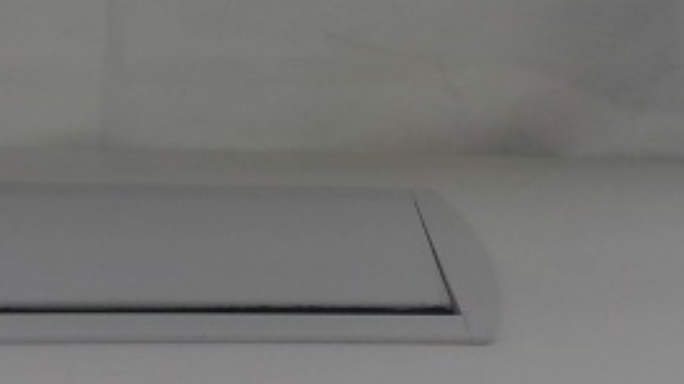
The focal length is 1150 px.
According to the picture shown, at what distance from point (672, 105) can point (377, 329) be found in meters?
0.243

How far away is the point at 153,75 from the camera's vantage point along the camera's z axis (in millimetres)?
559

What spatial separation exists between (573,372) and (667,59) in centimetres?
21.5

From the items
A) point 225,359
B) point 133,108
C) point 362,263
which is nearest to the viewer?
point 225,359

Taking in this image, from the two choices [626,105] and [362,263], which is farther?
[626,105]

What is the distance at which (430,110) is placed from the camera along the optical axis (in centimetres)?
59.5

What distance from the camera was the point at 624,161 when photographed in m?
0.610

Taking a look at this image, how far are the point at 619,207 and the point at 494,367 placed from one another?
156 millimetres

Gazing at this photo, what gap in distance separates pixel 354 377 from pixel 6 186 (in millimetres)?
203

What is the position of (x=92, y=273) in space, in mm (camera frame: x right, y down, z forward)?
(-103, 34, 476)

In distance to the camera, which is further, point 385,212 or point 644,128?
point 644,128

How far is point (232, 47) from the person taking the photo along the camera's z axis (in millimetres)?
557

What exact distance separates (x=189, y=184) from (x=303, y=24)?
0.096 m

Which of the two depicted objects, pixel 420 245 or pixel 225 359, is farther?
pixel 420 245

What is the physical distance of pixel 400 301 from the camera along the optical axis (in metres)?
0.477

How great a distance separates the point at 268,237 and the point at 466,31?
15.0 cm

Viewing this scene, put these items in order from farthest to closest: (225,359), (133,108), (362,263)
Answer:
(133,108), (362,263), (225,359)

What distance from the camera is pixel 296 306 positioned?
1.540 ft

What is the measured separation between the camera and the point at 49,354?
0.424 meters

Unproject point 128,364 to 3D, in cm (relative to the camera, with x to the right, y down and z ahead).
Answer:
(-7.9, 6.3, 42.5)

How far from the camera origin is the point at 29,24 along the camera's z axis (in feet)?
1.755

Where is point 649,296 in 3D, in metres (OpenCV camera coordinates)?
(0.130, 0.044, 0.501)

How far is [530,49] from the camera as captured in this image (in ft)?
1.912
